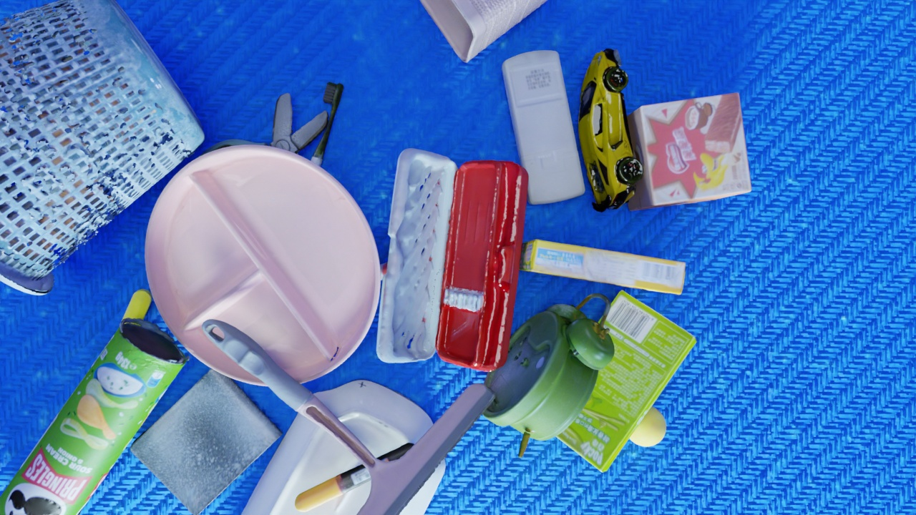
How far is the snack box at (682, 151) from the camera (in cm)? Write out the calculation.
Edges: (629, 202), (751, 185)
Actual size across the view ≈ 11.9 cm
Size in the image = √((751 − 629)² + (202 − 185)²) = 123 px
Focal length ≈ 660 px
Distance = focal length × actual size / size in the image = 660 × 11.9 / 123 = 63.9 cm
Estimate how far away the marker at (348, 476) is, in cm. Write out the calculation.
Edges: (294, 504), (413, 445)
Actual size across the view ≈ 12.5 cm
Size in the image = √((413 − 294)² + (504 − 445)²) = 133 px
Distance = focal length × actual size / size in the image = 660 × 12.5 / 133 = 62.0 cm
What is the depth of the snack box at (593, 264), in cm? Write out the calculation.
Edges: (522, 253), (684, 278)
Actual size across the view ≈ 15.5 cm
Size in the image = √((684 − 522)² + (278 − 253)²) = 164 px
Distance = focal length × actual size / size in the image = 660 × 15.5 / 164 = 62.4 cm
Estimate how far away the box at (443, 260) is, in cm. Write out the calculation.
Edges: (469, 161), (447, 362)
Actual size across the view ≈ 18.8 cm
Size in the image = √((469 − 447)² + (362 − 161)²) = 202 px
Distance = focal length × actual size / size in the image = 660 × 18.8 / 202 = 61.4 cm
